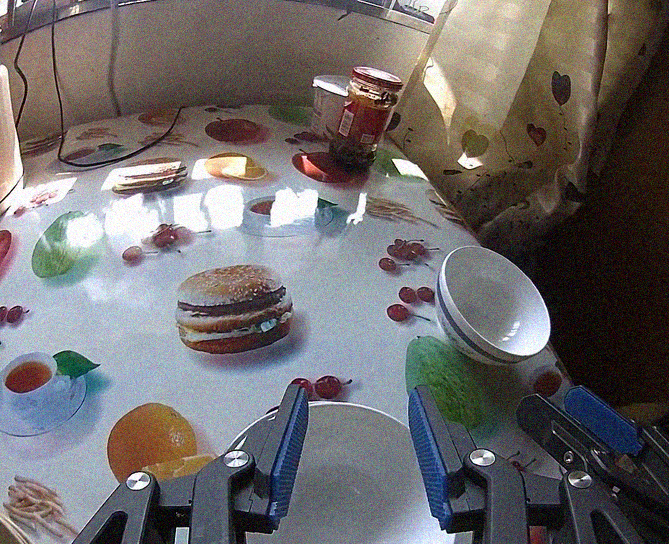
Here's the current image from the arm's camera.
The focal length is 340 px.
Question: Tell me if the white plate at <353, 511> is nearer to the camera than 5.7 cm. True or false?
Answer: false

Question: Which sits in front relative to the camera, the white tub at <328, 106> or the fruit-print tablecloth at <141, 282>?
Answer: Pretty sure it's the fruit-print tablecloth.

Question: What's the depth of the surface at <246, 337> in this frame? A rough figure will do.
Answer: Depth: 24 cm.

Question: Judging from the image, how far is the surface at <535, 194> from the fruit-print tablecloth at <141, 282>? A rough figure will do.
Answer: My estimate is 65 cm.

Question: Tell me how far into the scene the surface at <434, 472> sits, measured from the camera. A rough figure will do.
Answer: It's about 7 cm away.

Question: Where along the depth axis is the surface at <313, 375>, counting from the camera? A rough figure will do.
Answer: Somewhere near 23 cm.

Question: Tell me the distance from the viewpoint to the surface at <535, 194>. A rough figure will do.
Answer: It's about 55 cm away.

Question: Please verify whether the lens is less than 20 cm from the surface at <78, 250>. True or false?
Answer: false

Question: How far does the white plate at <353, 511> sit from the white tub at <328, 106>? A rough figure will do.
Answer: It comes to 47 cm.

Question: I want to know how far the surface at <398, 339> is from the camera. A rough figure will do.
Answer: That's 27 cm.

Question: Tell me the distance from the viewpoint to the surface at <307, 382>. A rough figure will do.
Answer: 23 cm, roughly.

